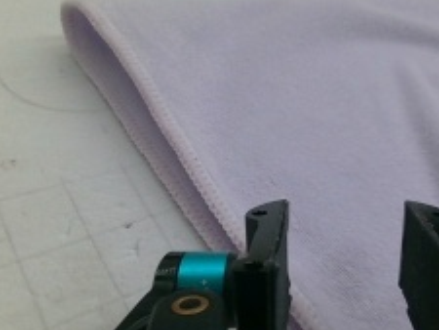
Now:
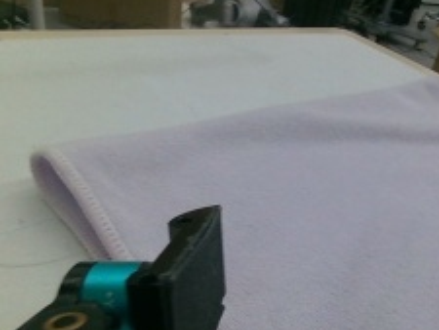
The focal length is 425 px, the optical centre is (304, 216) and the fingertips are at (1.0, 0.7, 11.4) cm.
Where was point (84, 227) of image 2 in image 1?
[126, 96]
